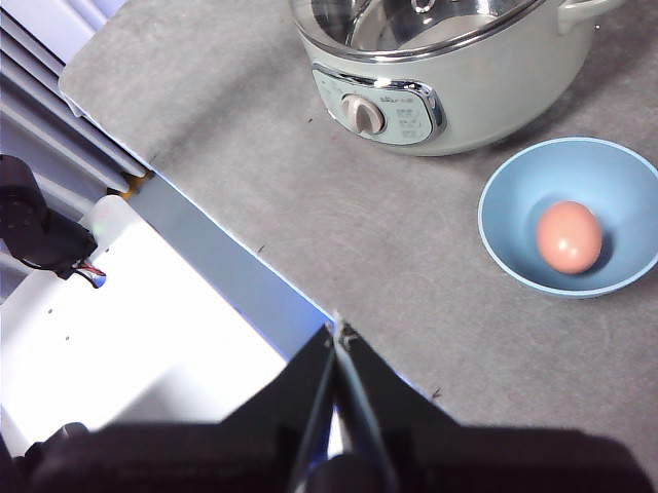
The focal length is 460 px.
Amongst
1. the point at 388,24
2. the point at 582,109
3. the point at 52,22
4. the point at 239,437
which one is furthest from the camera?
the point at 52,22

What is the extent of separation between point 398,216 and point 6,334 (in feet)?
1.566

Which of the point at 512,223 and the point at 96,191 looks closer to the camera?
the point at 512,223

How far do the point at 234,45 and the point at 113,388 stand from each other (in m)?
0.442

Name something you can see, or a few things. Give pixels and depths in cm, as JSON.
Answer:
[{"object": "egg", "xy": [568, 236], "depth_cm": 32.8}, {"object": "lid", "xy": [412, 26], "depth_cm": 47.3}, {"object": "steamer", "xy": [463, 98], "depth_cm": 34.2}]

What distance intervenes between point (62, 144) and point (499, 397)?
1590 millimetres

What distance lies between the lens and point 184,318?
46.8 cm

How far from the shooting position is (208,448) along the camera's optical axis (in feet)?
0.177

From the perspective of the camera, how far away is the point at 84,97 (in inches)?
27.03

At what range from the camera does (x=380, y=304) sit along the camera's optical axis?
1.296 feet

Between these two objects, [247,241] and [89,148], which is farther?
[89,148]

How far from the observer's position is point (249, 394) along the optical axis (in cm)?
41.0

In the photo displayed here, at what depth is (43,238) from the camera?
489 millimetres

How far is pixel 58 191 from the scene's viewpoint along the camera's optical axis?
60.28 inches

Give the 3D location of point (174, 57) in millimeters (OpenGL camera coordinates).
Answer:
(-228, 263, -651)

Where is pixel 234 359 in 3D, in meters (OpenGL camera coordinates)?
(-0.095, -0.107, -0.429)

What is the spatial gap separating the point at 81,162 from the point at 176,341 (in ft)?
4.477

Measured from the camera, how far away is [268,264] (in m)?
0.451
